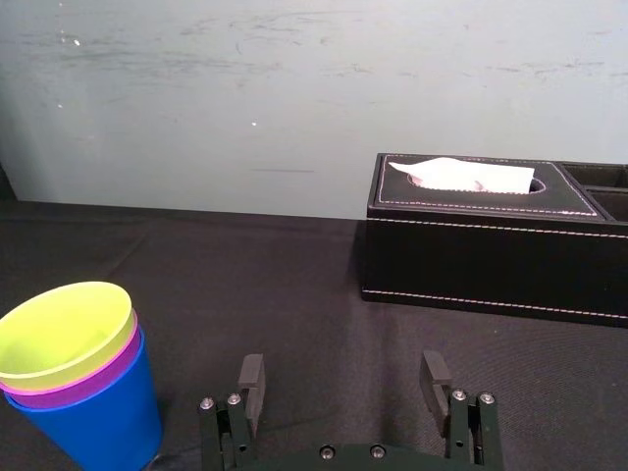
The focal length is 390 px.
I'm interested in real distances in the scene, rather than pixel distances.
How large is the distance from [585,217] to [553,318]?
93mm

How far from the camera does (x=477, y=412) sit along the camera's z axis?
14.6cm

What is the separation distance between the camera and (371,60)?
61.9cm

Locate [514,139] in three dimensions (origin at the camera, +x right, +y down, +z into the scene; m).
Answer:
(0.330, -0.171, 0.643)

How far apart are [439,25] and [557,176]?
1.170 feet

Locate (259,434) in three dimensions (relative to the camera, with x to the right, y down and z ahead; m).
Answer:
(-0.037, 0.124, 0.246)

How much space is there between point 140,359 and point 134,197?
73.8 cm

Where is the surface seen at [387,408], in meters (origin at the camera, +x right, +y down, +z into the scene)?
(0.047, 0.113, 0.261)

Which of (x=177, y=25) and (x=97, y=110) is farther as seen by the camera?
(x=97, y=110)

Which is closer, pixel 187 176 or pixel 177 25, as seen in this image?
pixel 177 25

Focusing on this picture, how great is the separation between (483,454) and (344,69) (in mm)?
618

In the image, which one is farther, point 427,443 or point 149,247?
point 149,247

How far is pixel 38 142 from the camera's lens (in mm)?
821

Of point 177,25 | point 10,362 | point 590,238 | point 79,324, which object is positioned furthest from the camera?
point 177,25

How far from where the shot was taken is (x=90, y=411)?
18.0 cm

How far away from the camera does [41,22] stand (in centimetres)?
68.7

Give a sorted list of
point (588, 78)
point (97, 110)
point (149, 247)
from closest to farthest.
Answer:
point (149, 247), point (588, 78), point (97, 110)

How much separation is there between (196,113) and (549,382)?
68.8cm

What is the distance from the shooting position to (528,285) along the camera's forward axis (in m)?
0.313

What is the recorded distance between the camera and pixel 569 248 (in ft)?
0.947

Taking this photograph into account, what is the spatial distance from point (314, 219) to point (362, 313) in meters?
0.176

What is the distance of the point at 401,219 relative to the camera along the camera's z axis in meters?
0.303

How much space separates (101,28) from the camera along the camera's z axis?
0.674 m
